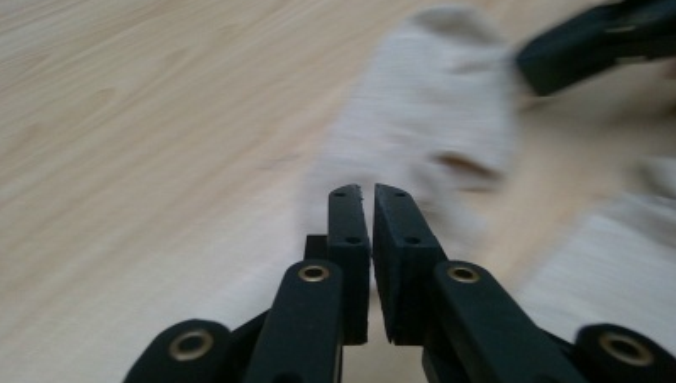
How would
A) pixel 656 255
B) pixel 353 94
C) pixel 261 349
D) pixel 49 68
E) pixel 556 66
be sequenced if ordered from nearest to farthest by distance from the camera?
pixel 261 349
pixel 656 255
pixel 556 66
pixel 353 94
pixel 49 68

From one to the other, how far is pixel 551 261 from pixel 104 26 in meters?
0.30

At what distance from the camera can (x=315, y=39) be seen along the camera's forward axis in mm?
225

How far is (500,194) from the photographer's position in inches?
6.30

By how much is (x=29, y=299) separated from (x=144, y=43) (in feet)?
0.54

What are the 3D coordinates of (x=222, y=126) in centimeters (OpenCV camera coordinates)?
(-6.0, -3.4, 18.8)

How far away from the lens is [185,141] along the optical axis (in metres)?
0.18

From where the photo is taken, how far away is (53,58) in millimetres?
227

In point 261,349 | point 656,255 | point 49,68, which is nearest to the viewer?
point 261,349

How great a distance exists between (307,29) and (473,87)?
0.355 feet

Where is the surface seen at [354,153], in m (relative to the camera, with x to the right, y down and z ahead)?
(0.008, -0.018, 0.173)

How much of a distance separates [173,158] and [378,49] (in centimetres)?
13.0

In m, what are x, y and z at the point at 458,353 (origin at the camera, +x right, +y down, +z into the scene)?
(0.020, 0.027, 0.061)

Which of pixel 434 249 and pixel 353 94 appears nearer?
pixel 434 249

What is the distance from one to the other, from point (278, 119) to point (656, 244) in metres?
0.17

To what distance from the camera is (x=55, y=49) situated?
23.2 cm

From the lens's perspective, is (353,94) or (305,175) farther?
(353,94)

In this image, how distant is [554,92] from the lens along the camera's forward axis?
0.556 feet

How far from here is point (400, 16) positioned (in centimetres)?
23.5

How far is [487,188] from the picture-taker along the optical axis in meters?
0.16

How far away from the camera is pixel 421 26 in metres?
0.23

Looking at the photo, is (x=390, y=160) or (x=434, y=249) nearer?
(x=434, y=249)

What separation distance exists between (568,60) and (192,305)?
7.30 inches
